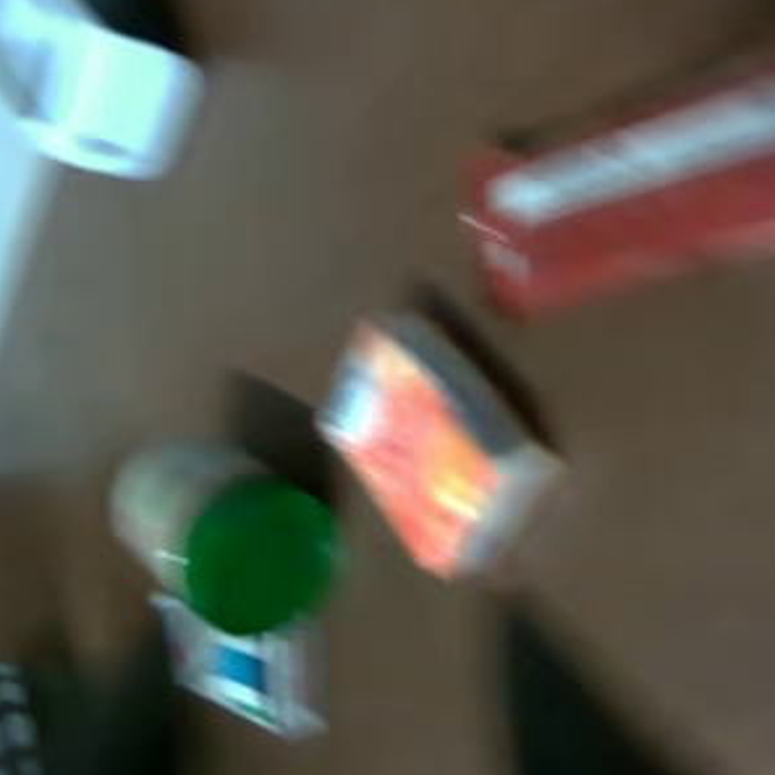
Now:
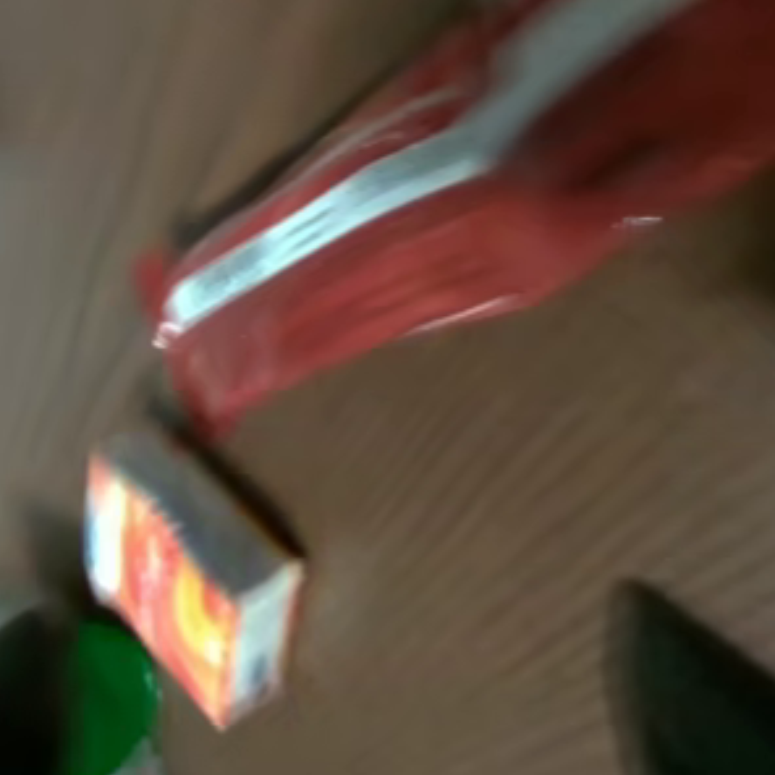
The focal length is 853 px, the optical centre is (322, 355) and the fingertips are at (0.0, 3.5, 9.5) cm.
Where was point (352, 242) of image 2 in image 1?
[730, 166]
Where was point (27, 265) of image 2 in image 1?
[320, 161]
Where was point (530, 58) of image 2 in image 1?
out of view
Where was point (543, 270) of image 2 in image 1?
out of view
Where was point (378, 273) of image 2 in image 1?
[743, 197]
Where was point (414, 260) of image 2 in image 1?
out of view
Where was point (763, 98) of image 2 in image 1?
out of view
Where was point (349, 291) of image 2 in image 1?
[704, 210]
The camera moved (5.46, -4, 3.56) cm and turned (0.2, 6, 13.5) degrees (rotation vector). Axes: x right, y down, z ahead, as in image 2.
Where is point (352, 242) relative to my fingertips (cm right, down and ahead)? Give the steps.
Same point in image 1: (730, 166)
Lens distortion: small
Corrected for the turn = (730, 166) rotated by (-0.2, -6, -13.5) degrees = (574, 100)
Disparity in x = 574 - 352 = 222 px
Pixels from centre = 574 - 322 = 252 px
Depth = (focal length * move right - pixels from centre * move ahead) / disparity = (853 * 5.46 - 252 * 3.56) / 222 = (4657.38 - 897.12) / 222 = 3760.26 / 222 = 16.9 cm
Right of the camera = (x - centre x) * depth / focal length = (352 - 322) * 16.9 / 853 = 0.6 cm
Down from the camera = (y - centre y) * depth / focal length = (242 - 355) * 16.9 / 853 = -2.2 cm
From the fingertips = (right, down, depth) - fingertips = (0.6, -2.2, 16.9) - (0.0, 3.5, 9.5) = (0.6, -5.7, 7.4) cm
Between the fingers? no
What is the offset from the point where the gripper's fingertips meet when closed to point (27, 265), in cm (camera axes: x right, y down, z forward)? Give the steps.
Same point in image 1: (320, 161)
Lens distortion: small
Corrected for the turn = (320, 161) rotated by (-0.2, -6, -13.5) degrees = (186, 179)
Disparity in x = 186 - 27 = 159 px
Pixels from centre = 186 - 322 = -136 px
Depth = (focal length * move right - pixels from centre * move ahead) / disparity = (853 * 5.46 - (-136) * 3.56) / 159 = (4657.38 - (-484.16)) / 159 = 5141.54 / 159 = 32.3 cm
Right of the camera = (x - centre x) * depth / focal length = (27 - 322) * 32.3 / 853 = -11.2 cm
Down from the camera = (y - centre y) * depth / focal length = (265 - 355) * 32.3 / 853 = -3.4 cm
From the fingertips = (right, down, depth) - fingertips = (-11.2, -3.4, 32.3) - (0.0, 3.5, 9.5) = (-11.2, -6.9, 22.8) cm
Between the fingers? no
